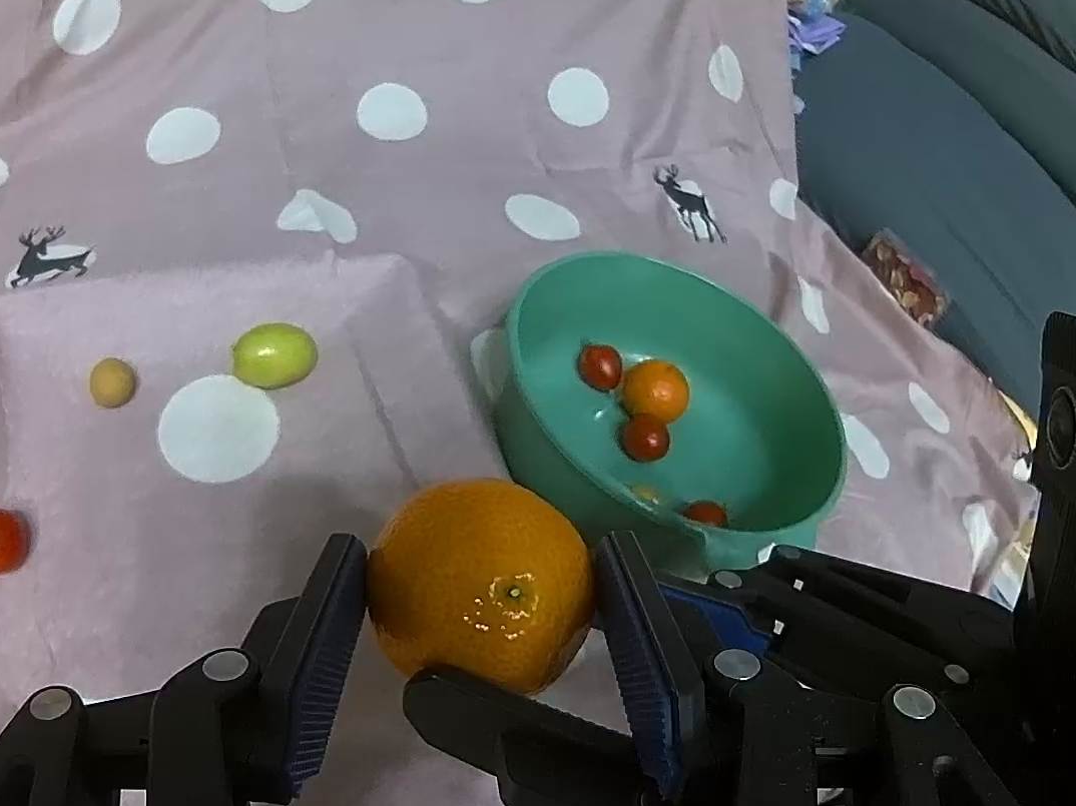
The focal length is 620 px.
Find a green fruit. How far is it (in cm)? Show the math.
Pixel: (277, 356)
Edges: (232, 355), (318, 355)
Span in the image = 318 - 232 = 86 px
Actual span: about 4.8 cm
Depth = focal length * actual span / span in the image = 620 * 4.8 / 86 = 34.6 cm
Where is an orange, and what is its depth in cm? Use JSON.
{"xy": [477, 573], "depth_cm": 10.3}
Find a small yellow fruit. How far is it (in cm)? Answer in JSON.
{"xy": [109, 378], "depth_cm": 28.9}
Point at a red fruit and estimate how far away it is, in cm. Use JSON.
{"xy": [599, 360], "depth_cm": 39.1}
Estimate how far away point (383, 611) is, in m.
0.109
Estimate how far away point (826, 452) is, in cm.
31.7
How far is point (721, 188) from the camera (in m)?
0.637
